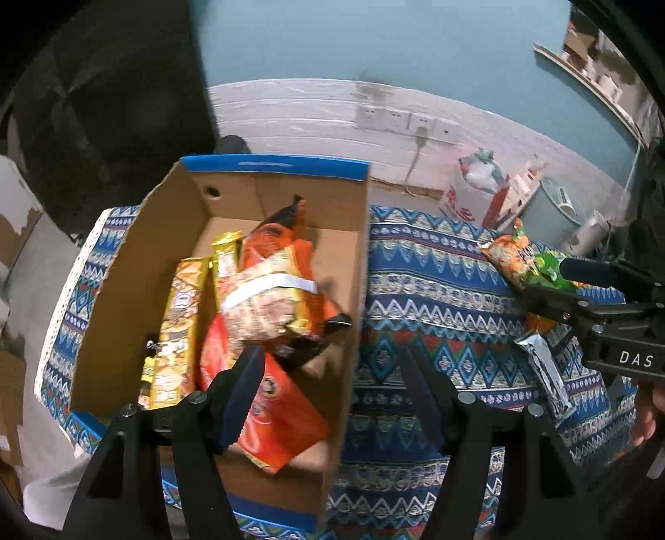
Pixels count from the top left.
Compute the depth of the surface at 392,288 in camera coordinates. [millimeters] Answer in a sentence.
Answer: The range from the camera to the surface at 392,288 is 280 mm.
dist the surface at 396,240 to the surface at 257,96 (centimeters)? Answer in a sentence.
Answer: The surface at 396,240 and the surface at 257,96 sit about 72.2 cm from each other.
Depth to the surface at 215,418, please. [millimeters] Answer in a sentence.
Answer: From the lens, the surface at 215,418 is about 66 mm away.
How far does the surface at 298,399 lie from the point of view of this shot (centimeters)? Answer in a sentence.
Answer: From where the picture was taken, the surface at 298,399 is about 17.2 cm away.
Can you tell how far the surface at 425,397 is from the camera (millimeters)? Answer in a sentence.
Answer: In camera coordinates, the surface at 425,397 has a depth of 80 mm.
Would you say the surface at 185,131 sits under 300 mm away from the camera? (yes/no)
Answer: No
